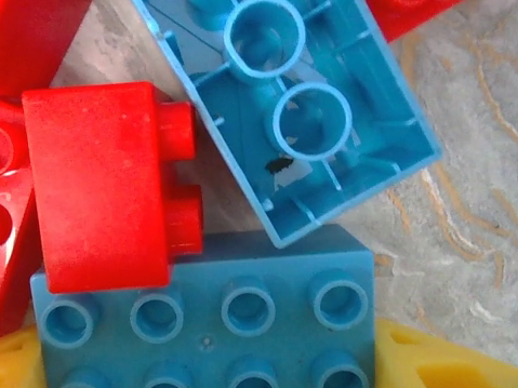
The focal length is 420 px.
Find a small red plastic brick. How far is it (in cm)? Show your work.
Position in the image: (118, 215)
Opposite edges: (106, 86), (125, 286)
Size in pixels = √((125 − 106)² + (286 − 86)²) = 201 px
Actual size ≈ 3.0 cm
Distance from the camera = focal length × actual size / size in pixels = 420 × 3.0 / 201 = 6.3 cm
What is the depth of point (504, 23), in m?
0.088
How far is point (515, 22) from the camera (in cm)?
8.8
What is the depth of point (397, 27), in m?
0.072
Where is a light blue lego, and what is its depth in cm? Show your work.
Position in the image: (260, 329)
Opposite edges: (40, 339), (373, 315)
Size in pixels = √((373 − 40)² + (339 − 315)²) = 334 px
Actual size ≈ 6.0 cm
Distance from the camera = focal length × actual size / size in pixels = 420 × 6.0 / 334 = 7.5 cm
